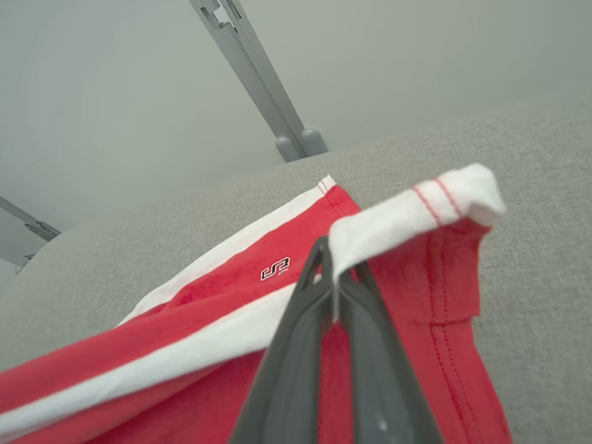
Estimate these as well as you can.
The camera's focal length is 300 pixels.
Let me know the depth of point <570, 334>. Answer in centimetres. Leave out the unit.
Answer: 13.6
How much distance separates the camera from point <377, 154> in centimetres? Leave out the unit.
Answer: 29.8
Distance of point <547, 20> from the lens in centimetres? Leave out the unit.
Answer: 40.6
